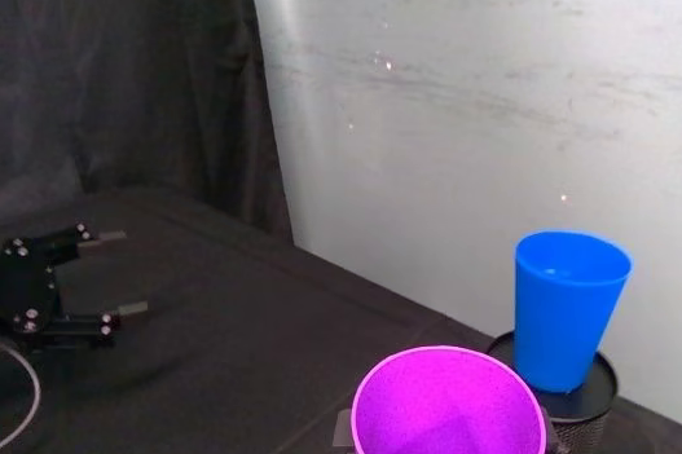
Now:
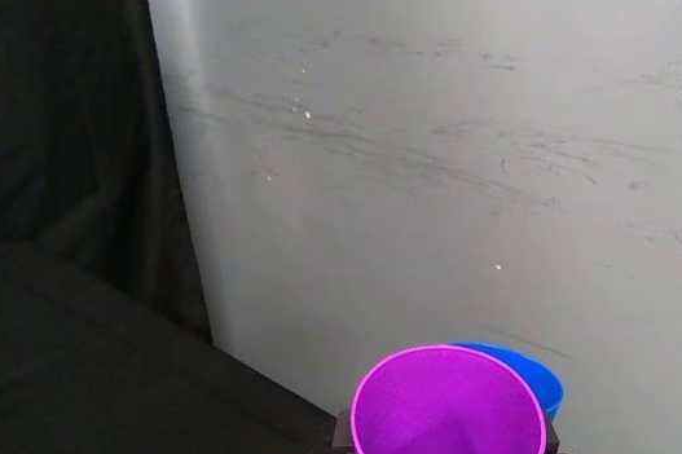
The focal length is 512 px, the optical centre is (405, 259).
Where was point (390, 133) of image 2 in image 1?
[465, 79]
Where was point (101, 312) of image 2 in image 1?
[228, 234]
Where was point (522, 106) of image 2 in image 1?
[589, 48]
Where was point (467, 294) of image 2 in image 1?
[534, 223]
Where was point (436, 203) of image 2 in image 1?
[507, 141]
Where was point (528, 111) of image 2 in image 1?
[595, 52]
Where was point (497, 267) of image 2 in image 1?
[562, 197]
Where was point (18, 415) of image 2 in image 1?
[188, 302]
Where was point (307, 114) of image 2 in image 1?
[388, 65]
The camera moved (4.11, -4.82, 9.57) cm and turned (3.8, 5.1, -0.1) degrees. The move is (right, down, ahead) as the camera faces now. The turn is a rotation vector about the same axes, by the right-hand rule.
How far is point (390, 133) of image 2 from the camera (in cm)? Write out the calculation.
Same point in image 1: (465, 79)
Lens distortion: small
With the camera's turn undone = (465, 79) rotated by (-3.8, -5.1, 0.1) degrees = (419, 117)
Parallax in x = 419 − 390 = 29 px
Pixels from centre = 419 − 405 = 14 px
Depth = (focal length × move right − pixels from centre × move ahead) ÷ parallax = (512 × 4.11 − 14 × 9.57) ÷ 29 = (2104.32 − 133.98) ÷ 29 = 1970.34 ÷ 29 = 67.9 cm
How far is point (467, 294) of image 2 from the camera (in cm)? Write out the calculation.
Same point in image 1: (534, 223)
Lens distortion: small
With the camera's turn undone = (534, 223) rotated by (-3.8, -5.1, 0.1) degrees = (486, 258)
Parallax in y = 258 − 294 = -36 px
Pixels from centre = 258 − 259 = -1 px
Depth = (focal length × move down − pixels from centre × move ahead) ÷ parallax = (512 × (-4.82) − (-1) × 9.57) ÷ (-36) = (-2467.84 − (-9.57)) ÷ (-36) = -2458.27 ÷ (-36) = 68.3 cm
